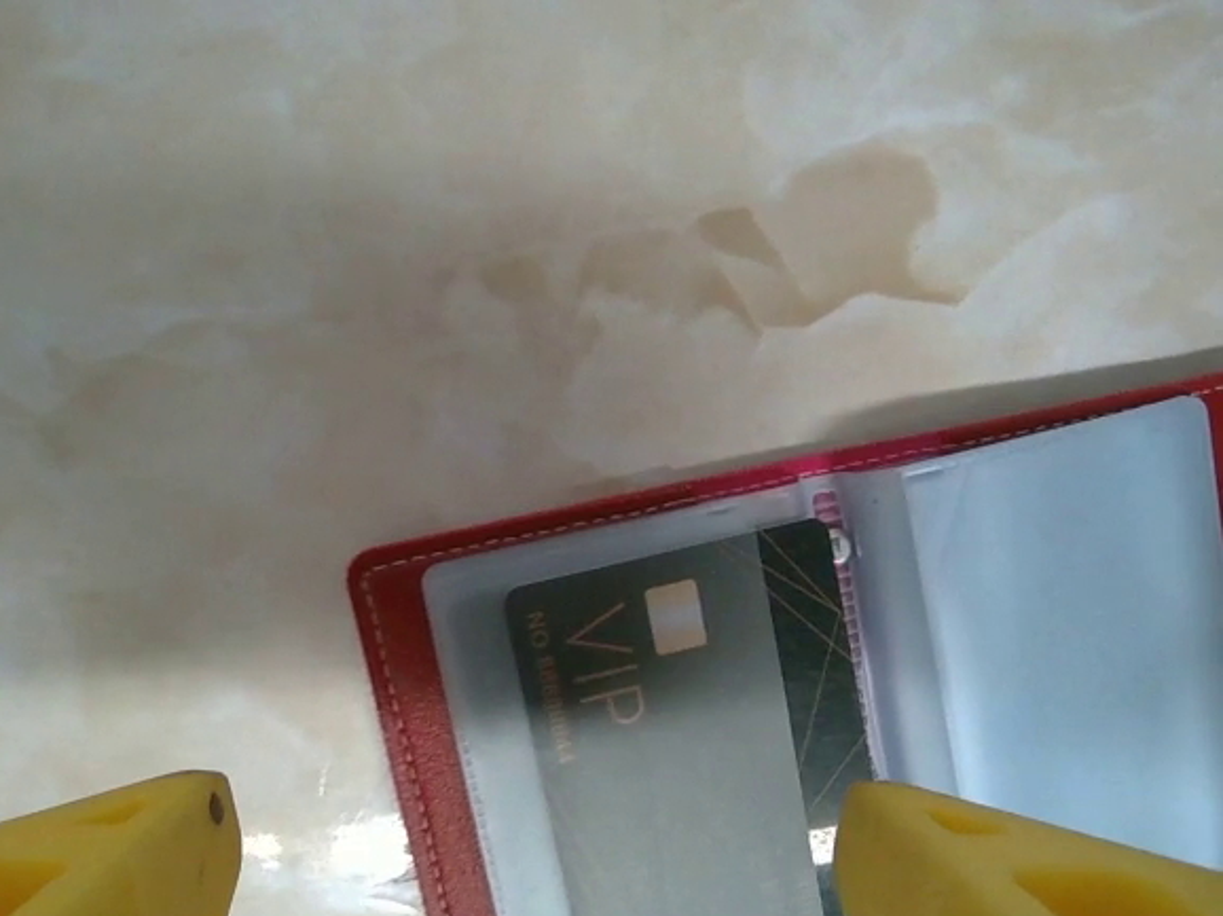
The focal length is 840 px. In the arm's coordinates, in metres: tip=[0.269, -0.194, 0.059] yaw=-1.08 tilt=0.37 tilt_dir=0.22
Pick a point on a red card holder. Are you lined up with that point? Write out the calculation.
Red card holder: pixel (384, 576)
Going straight down, the gripper lands at: (508, 689)
Error right in the picture ≈ -0.021 m
Error up in the picture ≈ 0.019 m
Picture right, in the arm's axes = (cos(yaw), sin(yaw)) = (cos(-1.08), sin(-1.08)) = (0.471, -0.882)
Picture up, in the arm's axes = (-sin(yaw), cos(yaw)) = (0.882, 0.471)
Move = error right × picture right + error up × picture up = -0.021 × (0.471, -0.882) + 0.019 × (0.882, 0.471) = (0.007, 0.027) m
Goal = tip + move = (0.269, -0.194) + (0.007, 0.027) = (0.276, -0.167) m
Distance to move = √(0.007² + 0.027²) = 0.028 m
Lined up (within 0.02 m)? 0.028 ≥ 0.02, so no
